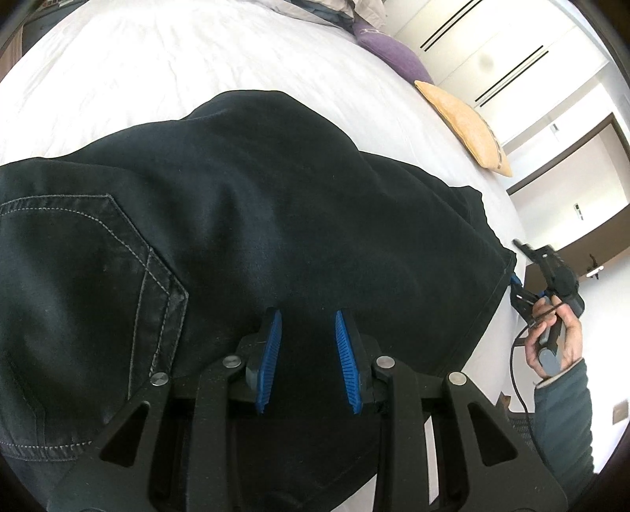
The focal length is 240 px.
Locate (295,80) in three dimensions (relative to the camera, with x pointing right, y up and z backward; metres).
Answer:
(-0.025, 0.333, -0.367)

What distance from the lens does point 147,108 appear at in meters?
0.20

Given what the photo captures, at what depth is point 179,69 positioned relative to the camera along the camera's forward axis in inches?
9.68

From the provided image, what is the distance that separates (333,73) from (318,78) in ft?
0.28

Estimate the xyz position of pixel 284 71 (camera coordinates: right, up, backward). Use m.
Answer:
(-0.046, 0.361, -0.367)

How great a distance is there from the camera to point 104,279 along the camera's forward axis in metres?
0.12

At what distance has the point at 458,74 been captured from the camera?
64.02 inches

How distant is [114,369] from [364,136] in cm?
44.7

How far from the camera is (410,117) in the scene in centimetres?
53.4

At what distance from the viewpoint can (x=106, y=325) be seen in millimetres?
106

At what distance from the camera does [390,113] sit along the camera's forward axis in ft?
1.57

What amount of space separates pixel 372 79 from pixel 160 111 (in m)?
0.59

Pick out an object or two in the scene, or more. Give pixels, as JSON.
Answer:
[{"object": "white bed", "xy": [158, 59]}]

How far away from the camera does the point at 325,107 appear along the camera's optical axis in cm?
36.4
